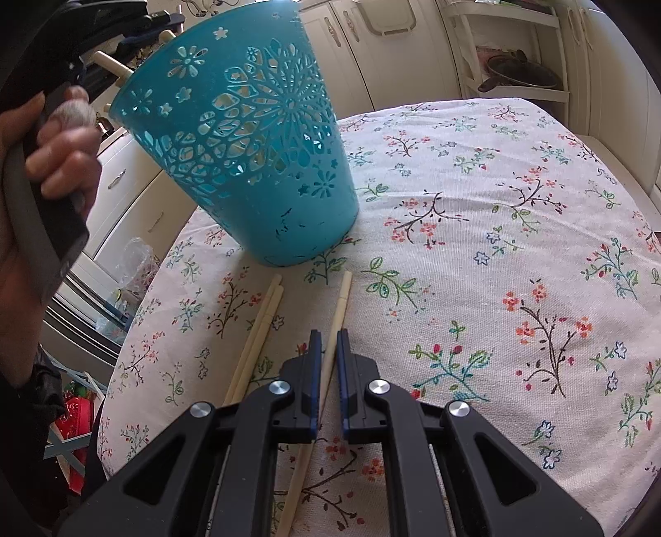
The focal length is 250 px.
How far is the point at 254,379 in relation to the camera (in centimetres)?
13.3

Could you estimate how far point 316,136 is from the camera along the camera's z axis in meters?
0.12

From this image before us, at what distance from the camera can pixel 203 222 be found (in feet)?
0.93

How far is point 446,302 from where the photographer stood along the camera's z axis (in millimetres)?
119

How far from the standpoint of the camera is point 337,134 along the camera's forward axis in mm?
141

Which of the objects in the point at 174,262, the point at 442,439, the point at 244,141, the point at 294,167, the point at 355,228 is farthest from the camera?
the point at 174,262

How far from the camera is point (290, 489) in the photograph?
0.284 ft

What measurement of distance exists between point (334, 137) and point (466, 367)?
0.14 meters

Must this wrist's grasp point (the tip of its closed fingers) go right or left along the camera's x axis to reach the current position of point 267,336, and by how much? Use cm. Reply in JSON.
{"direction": "left", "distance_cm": 3.9}

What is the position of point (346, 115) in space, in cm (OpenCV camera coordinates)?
(6.5, -67.1, 90.6)

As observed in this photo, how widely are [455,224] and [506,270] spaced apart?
1.83 inches

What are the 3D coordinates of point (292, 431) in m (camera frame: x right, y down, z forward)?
(-0.011, 0.045, 0.064)

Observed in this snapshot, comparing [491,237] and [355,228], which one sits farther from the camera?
[355,228]

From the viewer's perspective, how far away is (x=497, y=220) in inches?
5.28

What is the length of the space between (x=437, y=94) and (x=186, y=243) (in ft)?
3.25

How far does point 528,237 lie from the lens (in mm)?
118

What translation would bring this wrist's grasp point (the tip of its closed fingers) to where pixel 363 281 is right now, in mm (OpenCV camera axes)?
(18, -34, 17)

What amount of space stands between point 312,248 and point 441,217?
0.09m

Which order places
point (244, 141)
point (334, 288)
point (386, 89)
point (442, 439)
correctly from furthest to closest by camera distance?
1. point (386, 89)
2. point (334, 288)
3. point (244, 141)
4. point (442, 439)

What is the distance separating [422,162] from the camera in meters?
0.20

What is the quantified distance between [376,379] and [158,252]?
1.38 m

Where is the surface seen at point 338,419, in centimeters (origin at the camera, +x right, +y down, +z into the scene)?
(0.3, 6.5, 10.4)

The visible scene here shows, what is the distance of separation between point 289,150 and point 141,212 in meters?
1.31

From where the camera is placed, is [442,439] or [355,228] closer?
[442,439]

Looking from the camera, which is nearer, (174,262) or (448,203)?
(448,203)

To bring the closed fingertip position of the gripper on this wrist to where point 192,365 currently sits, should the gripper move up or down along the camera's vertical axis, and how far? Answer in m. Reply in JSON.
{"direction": "down", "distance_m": 0.027}

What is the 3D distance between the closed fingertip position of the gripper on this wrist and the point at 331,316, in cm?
1.9
